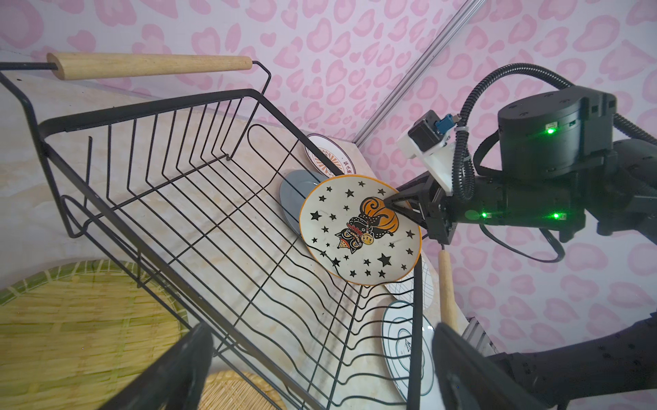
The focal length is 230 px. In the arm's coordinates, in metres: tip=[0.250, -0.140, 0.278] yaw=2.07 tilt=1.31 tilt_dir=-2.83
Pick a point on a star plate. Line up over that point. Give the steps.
Star plate: pixel (361, 229)
Where the gripper would land: below the picture
Error right in the picture ≈ 0.186 m
Error up in the picture ≈ 0.230 m
Picture right, in the arm's axes = (cos(yaw), sin(yaw)) = (cos(2.07), sin(2.07)) = (-0.479, 0.878)
Picture up, in the arm's axes = (-sin(yaw), cos(yaw)) = (-0.878, -0.479)
Move = error right × picture right + error up × picture up = 0.186 × (-0.479, 0.878) + 0.230 × (-0.878, -0.479) = (-0.291, 0.053) m
Target = tip + move = (0.250, -0.140) + (-0.291, 0.053) = (-0.041, -0.087) m
Length of the move = √((-0.291)² + 0.053²) = 0.296 m
Lined up already (within 0.02 m)? 0.296 ≥ 0.02, so no
